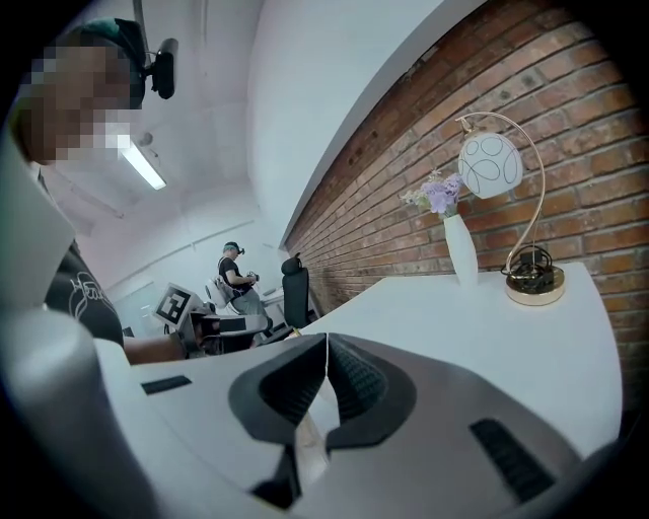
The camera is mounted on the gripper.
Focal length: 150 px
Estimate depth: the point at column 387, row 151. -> It's 51.2 centimetres away.
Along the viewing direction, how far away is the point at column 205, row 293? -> It's roughly 229.0 centimetres from the lens.
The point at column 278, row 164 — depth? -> 116.2 centimetres from the camera.
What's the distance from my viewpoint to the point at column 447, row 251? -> Approximately 46.8 centimetres.
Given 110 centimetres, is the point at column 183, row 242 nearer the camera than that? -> Nope
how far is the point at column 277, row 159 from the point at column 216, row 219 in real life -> Best guess: 213.6 centimetres.
